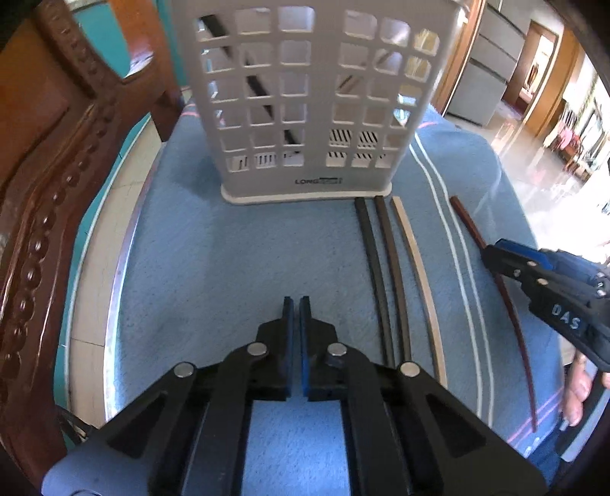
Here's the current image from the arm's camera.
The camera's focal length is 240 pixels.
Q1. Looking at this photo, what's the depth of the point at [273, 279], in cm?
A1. 13.7cm

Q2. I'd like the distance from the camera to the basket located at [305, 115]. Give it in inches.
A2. 4.5in

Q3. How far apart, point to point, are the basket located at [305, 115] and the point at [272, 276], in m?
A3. 0.095m

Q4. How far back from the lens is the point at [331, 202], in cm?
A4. 16.8cm

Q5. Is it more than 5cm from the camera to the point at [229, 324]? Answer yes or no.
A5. Yes

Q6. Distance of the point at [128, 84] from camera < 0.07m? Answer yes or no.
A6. No

